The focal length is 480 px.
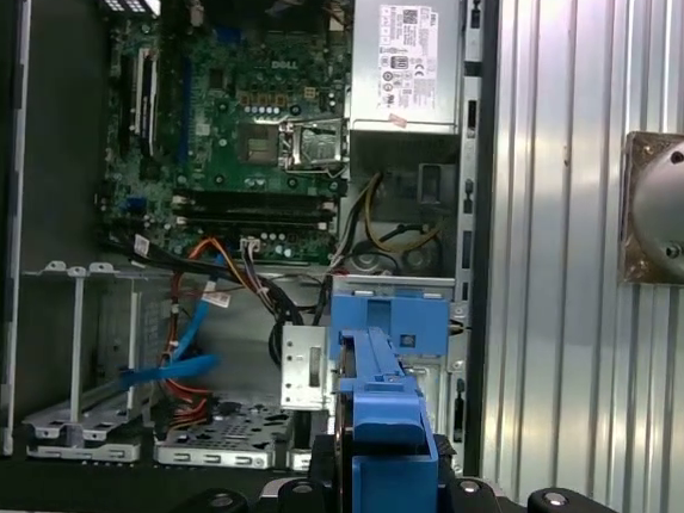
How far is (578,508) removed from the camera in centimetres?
10.5

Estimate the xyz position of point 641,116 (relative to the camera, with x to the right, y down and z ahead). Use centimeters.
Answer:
(31.9, -14.9, 50.1)

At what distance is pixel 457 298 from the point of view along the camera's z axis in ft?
1.08

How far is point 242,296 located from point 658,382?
0.45 metres

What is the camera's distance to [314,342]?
1.102 ft

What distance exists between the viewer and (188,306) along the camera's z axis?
1.444 feet

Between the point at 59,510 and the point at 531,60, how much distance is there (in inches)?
23.21

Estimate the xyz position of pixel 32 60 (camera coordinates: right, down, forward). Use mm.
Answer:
(-227, -144, 352)

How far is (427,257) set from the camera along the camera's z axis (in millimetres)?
487

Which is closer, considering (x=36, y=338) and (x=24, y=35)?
(x=24, y=35)

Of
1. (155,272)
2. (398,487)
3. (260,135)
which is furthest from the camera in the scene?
(260,135)

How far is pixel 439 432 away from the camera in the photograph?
1.080ft

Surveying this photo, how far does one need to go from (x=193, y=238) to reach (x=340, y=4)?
10.21 inches

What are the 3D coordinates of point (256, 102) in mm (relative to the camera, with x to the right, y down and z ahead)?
(-88, -158, 492)

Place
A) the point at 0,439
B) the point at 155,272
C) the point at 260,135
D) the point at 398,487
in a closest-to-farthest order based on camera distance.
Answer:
the point at 398,487
the point at 0,439
the point at 155,272
the point at 260,135

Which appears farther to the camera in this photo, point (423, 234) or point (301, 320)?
point (423, 234)

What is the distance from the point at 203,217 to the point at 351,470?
0.39 m

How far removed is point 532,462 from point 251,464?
323 mm

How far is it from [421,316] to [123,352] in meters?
0.34

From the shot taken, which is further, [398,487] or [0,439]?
[0,439]

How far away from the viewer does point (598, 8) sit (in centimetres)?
50.7

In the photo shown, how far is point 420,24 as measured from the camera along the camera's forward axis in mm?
348

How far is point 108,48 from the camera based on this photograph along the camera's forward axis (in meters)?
0.50
